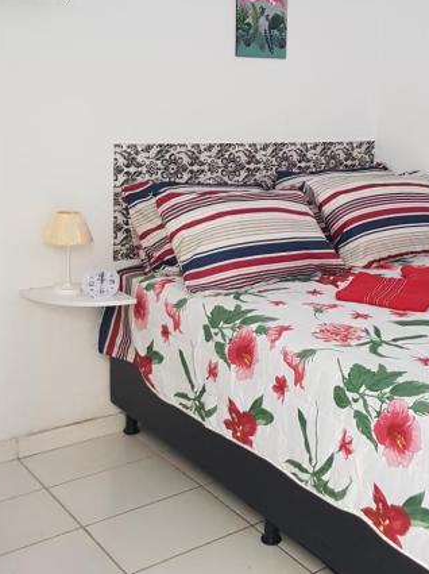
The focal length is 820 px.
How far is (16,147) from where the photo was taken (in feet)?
9.39

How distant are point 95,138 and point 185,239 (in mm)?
554

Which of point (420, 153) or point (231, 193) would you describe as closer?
point (231, 193)

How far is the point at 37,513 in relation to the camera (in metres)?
2.73

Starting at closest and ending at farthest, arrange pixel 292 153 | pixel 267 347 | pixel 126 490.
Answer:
pixel 267 347, pixel 126 490, pixel 292 153

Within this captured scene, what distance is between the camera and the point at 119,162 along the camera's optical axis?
3097mm

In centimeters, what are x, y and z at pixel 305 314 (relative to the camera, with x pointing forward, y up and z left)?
(249, -8, -28)

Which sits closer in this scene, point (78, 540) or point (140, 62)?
point (78, 540)

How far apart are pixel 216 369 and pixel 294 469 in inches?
17.3

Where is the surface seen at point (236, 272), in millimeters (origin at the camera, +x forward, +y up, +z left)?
(2764, 52, -76)

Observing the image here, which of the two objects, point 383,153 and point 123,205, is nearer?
point 123,205

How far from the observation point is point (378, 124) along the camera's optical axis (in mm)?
3800

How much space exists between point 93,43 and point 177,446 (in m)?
1.47

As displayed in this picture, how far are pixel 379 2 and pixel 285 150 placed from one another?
0.87 metres

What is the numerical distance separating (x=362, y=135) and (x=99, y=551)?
7.19 ft

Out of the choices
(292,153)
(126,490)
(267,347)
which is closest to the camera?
(267,347)

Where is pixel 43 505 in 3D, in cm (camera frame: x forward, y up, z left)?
(278, -70, 55)

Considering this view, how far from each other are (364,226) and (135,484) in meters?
1.27

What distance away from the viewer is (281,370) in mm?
2281

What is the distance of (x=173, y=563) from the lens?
246cm

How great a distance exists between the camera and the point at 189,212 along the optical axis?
113 inches

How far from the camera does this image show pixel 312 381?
7.13 ft

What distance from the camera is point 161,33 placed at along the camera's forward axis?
307cm
